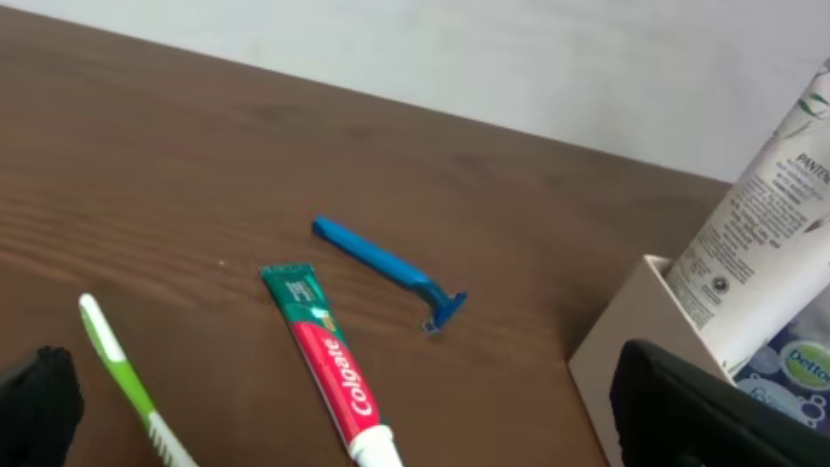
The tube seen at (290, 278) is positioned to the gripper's left.
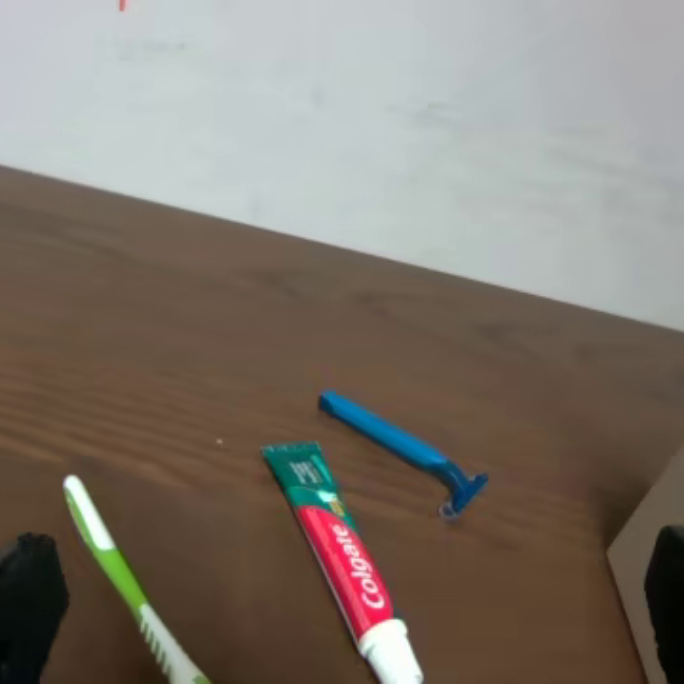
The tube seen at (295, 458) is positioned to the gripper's left.
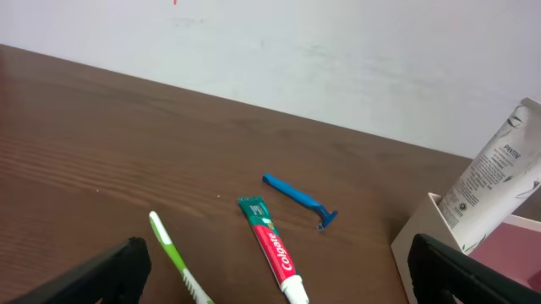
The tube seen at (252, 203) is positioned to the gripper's left.
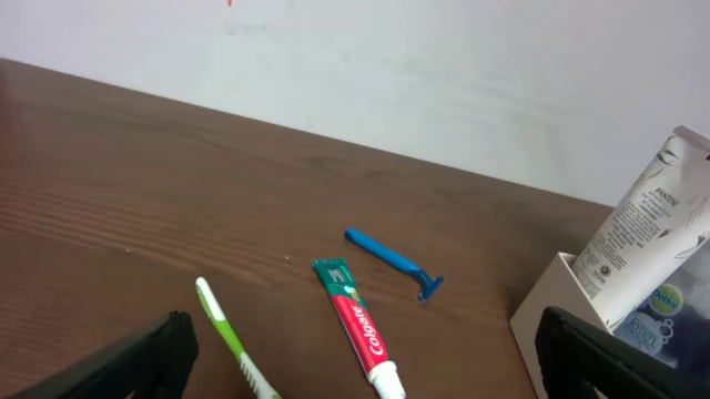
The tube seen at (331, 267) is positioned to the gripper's left.
